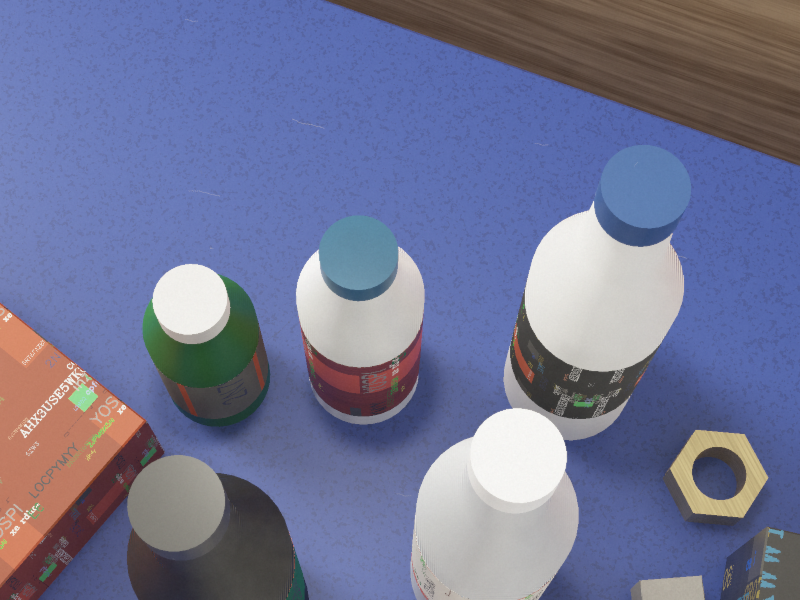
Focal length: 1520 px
Q: Using depth, how far is the bottle at (495, 513) from the nut at (735, 458)? A rough figure will do.
A: 24 cm
Q: How far back from the lens is the bottle at (495, 513)? A rough figure will do.
A: 49 cm
Q: How far apart, point to point, are the spot at pixel (695, 486) and the spot at pixel (726, 154)? A rough figure will do.
A: 18 cm
Q: Can you tell how far the nut at (735, 458) is from the camera? A rough figure will do.
A: 69 cm
